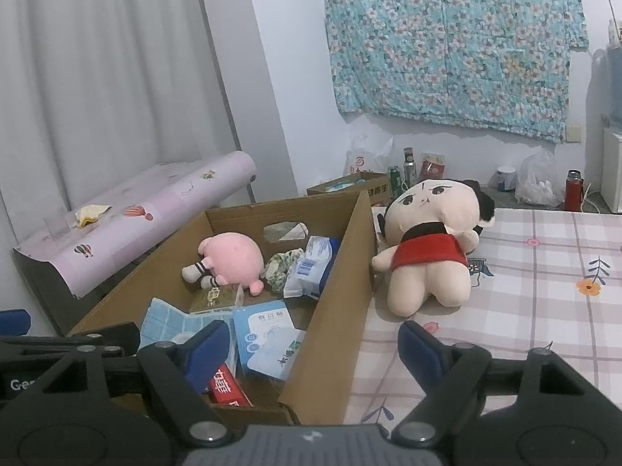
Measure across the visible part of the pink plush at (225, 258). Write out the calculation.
True size: about 8.6 cm
Edges: (221, 285), (230, 232)
Apparent size = sqrt((230 - 221)^2 + (285 - 232)^2) = 54 px
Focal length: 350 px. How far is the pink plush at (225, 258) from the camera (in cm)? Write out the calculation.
Depth = focal length * true size / apparent size = 350 * 8.6 / 54 = 55.7 cm
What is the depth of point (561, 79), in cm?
125.4
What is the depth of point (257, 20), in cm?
129.9
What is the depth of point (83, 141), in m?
1.19
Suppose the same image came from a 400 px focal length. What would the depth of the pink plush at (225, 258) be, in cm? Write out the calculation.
Depth = focal length * true size / apparent size = 400 * 8.6 / 54 = 63.7 cm
